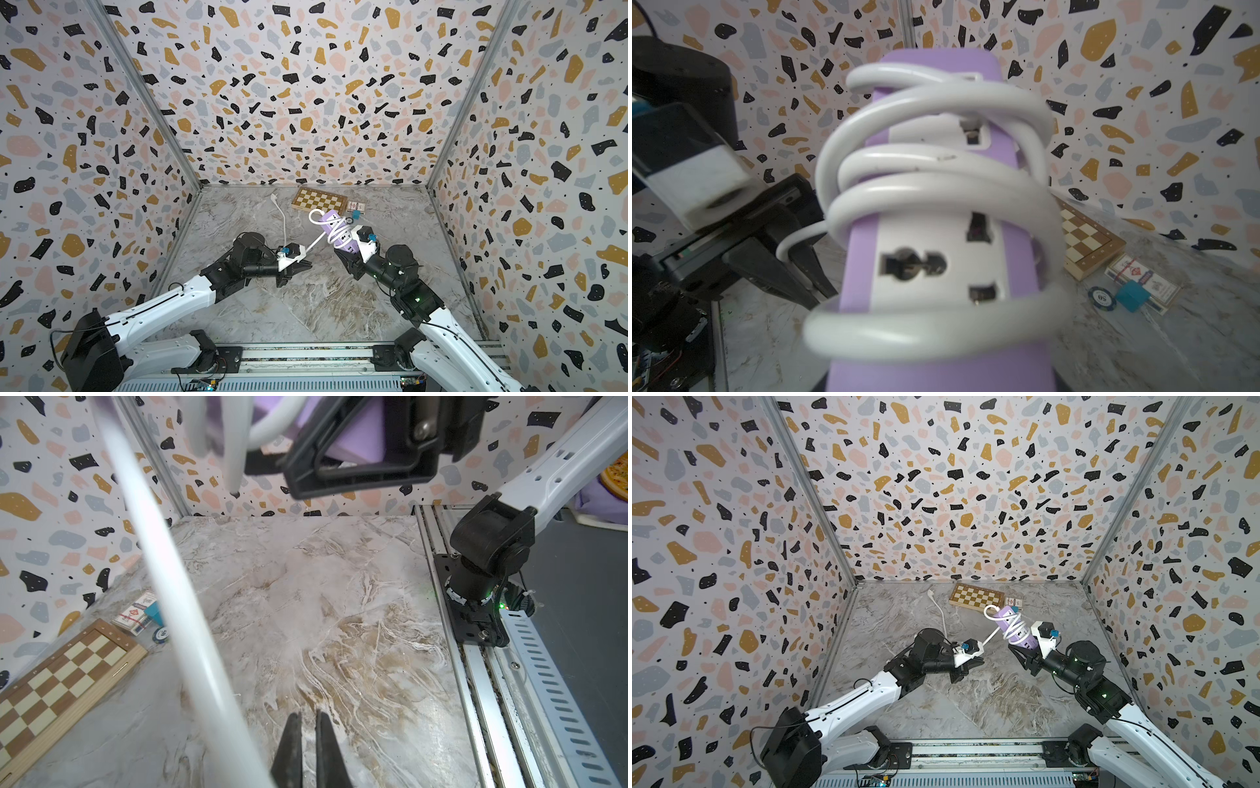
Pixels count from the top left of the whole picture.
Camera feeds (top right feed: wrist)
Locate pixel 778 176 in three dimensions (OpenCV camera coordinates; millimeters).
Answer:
(-495, -52, 670)

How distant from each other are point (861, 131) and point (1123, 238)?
58.2cm

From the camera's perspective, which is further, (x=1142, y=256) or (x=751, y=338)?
(x=1142, y=256)

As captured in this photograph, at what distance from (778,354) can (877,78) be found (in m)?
0.450

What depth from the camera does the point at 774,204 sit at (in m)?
0.171

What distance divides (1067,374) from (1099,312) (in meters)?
0.115

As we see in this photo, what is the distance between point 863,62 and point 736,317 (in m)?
0.700

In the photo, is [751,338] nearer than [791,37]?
Yes

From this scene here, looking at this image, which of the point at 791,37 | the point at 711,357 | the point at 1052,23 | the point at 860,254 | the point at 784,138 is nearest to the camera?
the point at 860,254

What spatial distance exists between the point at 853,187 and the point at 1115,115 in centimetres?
57.9

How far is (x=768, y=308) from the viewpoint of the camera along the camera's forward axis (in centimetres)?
40.5

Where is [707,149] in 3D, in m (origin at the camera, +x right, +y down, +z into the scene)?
(-0.113, -0.020, 0.106)

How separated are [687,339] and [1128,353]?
67.6cm

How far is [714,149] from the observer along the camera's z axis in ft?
0.353

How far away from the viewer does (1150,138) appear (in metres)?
0.431

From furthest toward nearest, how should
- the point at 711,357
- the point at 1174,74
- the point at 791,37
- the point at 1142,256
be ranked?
1. the point at 791,37
2. the point at 1142,256
3. the point at 1174,74
4. the point at 711,357

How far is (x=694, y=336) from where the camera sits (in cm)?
36.0

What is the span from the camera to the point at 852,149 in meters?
0.062

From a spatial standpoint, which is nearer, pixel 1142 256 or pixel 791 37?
pixel 1142 256

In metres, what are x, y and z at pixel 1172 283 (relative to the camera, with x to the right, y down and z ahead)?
(0.382, 0.138, 0.363)

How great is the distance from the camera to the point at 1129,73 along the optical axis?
0.417m

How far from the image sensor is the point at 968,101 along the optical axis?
0.057 metres

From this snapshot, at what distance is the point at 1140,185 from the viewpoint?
0.475 meters
